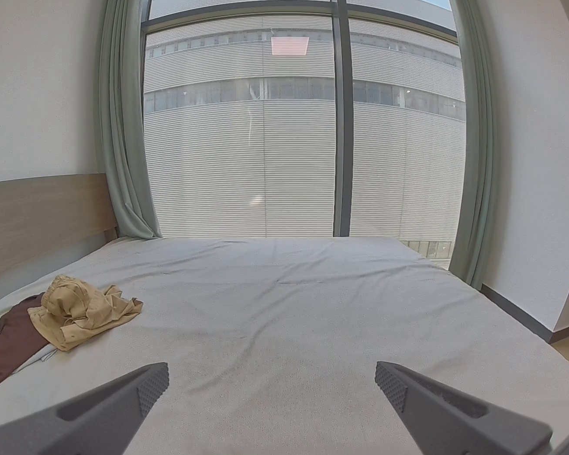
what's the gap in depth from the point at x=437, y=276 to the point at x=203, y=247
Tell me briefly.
It's 0.37 meters deeper.
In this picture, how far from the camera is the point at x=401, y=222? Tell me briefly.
1.53 meters from the camera.
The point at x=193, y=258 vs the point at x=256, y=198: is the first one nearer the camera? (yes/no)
yes
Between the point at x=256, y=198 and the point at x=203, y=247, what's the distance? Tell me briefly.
They're about 0.53 meters apart.
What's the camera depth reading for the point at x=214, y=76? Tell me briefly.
Close to 1.39 meters.
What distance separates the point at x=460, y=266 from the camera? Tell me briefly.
1.42 meters from the camera.
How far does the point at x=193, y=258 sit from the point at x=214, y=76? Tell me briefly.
Estimated: 1.26 meters.
